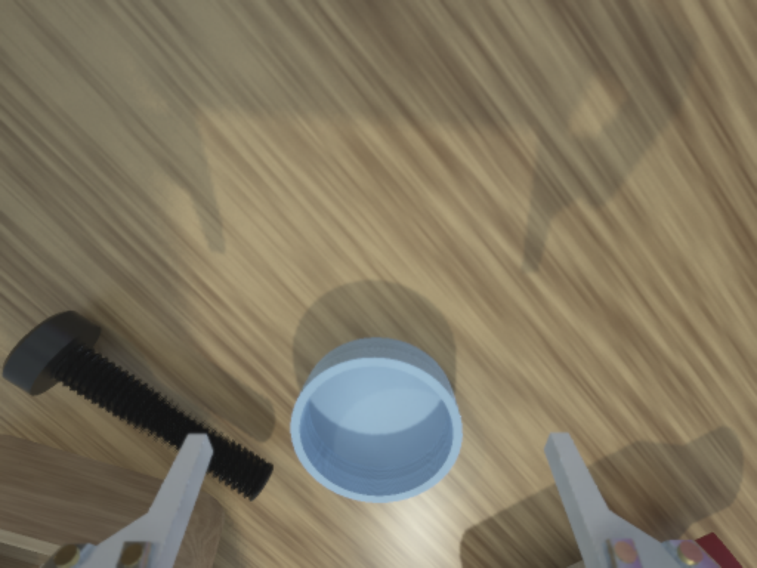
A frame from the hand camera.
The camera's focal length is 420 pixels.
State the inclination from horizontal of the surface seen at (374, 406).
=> 0 degrees.
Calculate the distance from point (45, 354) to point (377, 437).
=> 0.122 m.
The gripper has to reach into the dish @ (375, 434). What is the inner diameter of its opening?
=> 0.057 m.
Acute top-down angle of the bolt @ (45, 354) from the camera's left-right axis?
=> 38 degrees.
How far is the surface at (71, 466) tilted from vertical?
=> 0 degrees.
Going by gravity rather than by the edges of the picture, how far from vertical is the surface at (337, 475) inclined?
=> 2 degrees.
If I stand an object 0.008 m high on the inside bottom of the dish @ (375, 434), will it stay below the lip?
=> Yep.
